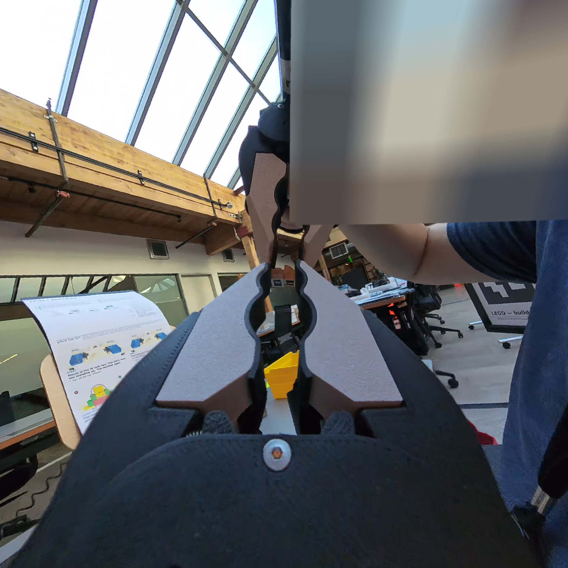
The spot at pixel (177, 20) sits 3161 millimeters from the camera.
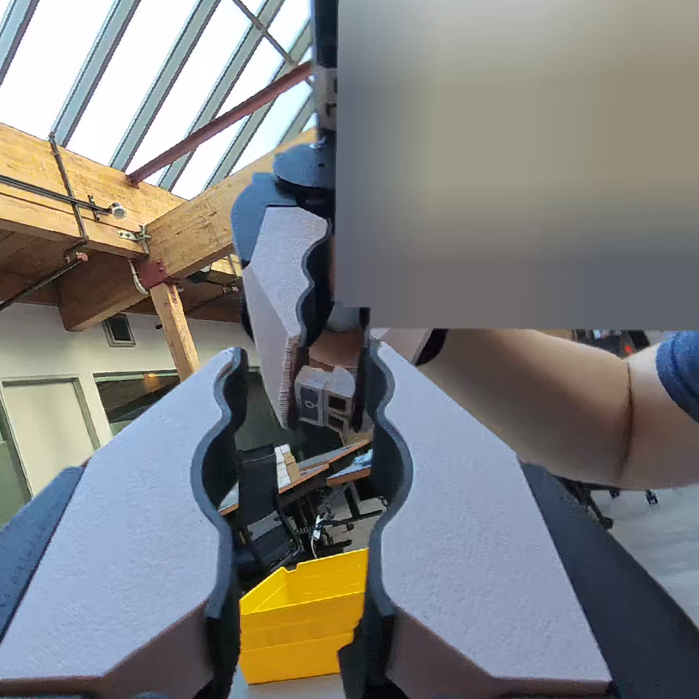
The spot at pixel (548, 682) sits 61 millimeters from the camera.
